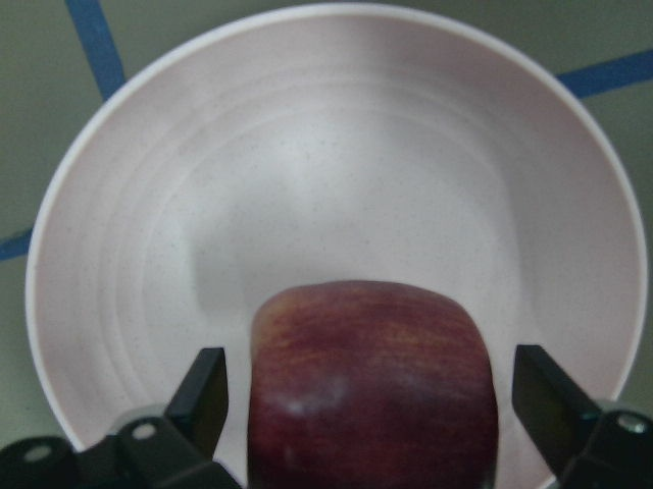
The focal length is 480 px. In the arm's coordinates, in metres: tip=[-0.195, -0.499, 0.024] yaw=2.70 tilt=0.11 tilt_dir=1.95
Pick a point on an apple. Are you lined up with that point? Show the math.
Apple: at (372, 392)
Where the gripper would land: (369, 358)
Offset right in the picture ≈ -0.004 m
Offset up in the picture ≈ 0.014 m (measured in the arm's xy plane; from this camera angle, the point appears below the landing spot)
Picture right, in the arm's axes = (cos(yaw), sin(yaw)) = (cos(2.70), sin(2.70)) = (-0.904, 0.427)
Picture up, in the arm's axes = (-sin(yaw), cos(yaw)) = (-0.427, -0.904)
Move = offset right · picture right + offset up · picture up = -0.004 · (-0.904, 0.427) + 0.014 · (-0.427, -0.904) = (-0.002, -0.014) m
Goal = tip + move = (-0.195, -0.499) + (-0.002, -0.014) = (-0.197, -0.513) m
Length of the move = √((-0.002)² + (-0.014)²) = 0.014 m
Lined up (within 0.02 m)? 0.014 < 0.02, so yes
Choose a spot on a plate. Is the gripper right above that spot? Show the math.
Plate: at (318, 143)
Where the gripper would land: (369, 358)
Offset right in the picture ≈ -0.015 m
Offset up in the picture ≈ 0.069 m
Picture right, in the arm's axes = (cos(yaw), sin(yaw)) = (cos(2.70), sin(2.70)) = (-0.904, 0.427)
Picture up, in the arm's axes = (-sin(yaw), cos(yaw)) = (-0.427, -0.904)
Move = offset right · picture right + offset up · picture up = -0.015 · (-0.904, 0.427) + 0.069 · (-0.427, -0.904) = (-0.016, -0.069) m
Goal = tip + move = (-0.195, -0.499) + (-0.016, -0.069) = (-0.211, -0.568) m
Length of the move = √((-0.016)² + (-0.069)²) = 0.071 m
Lined up (within 0.02 m)? 0.071 ≥ 0.02, so no
